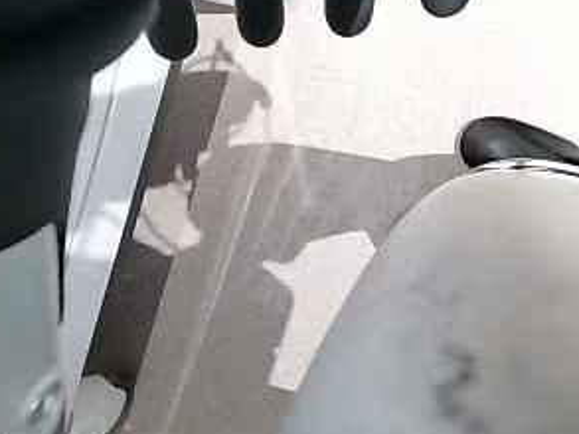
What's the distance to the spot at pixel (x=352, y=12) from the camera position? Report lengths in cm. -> 15.4
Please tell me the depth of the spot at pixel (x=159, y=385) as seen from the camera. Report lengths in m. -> 0.773
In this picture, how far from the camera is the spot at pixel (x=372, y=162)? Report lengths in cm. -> 63.8
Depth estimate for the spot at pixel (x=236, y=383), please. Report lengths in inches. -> 29.2
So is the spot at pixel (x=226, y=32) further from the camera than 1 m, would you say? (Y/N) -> N.
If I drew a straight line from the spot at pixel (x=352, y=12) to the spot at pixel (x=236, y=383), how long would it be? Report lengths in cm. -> 64.2
